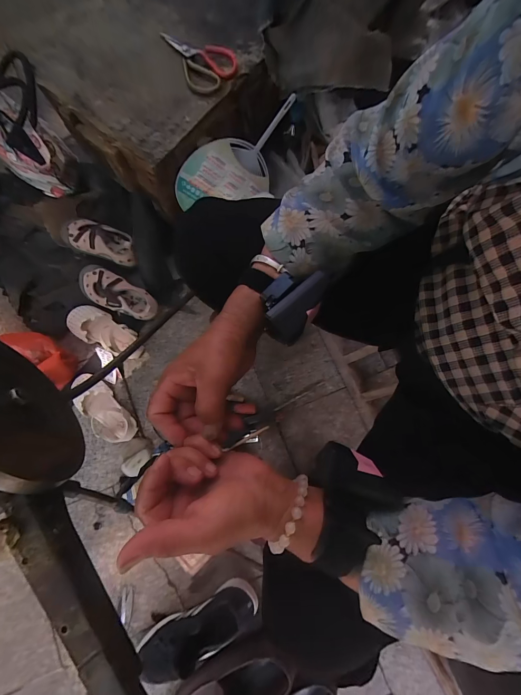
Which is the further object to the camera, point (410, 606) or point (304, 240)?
point (304, 240)

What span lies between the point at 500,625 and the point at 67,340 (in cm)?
81.9

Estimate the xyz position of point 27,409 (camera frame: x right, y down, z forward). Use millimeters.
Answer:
(-211, 56, 278)

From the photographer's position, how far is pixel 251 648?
0.588 metres

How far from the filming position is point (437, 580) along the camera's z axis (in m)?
0.222

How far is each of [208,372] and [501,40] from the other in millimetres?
280

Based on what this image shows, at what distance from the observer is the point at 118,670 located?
22.7cm

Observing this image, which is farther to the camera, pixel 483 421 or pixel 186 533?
pixel 483 421

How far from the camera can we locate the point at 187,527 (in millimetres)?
208

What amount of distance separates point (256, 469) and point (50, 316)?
0.684 meters

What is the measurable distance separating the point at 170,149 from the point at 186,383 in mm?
473

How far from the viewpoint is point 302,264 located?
29.3cm

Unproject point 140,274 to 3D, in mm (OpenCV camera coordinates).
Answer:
(-276, -167, 709)

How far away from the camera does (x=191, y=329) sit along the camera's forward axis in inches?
29.34

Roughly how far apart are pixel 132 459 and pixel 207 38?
823mm

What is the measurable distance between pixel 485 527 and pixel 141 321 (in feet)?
2.285

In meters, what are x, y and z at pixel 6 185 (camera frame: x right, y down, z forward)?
(-0.626, -0.399, 0.757)

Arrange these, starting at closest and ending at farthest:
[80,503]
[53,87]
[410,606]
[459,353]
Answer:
[410,606]
[459,353]
[53,87]
[80,503]

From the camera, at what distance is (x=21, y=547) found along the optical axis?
243mm

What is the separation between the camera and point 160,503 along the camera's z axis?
0.228 meters

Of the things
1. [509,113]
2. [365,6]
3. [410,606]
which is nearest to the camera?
[509,113]

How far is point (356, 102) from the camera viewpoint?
0.595 metres
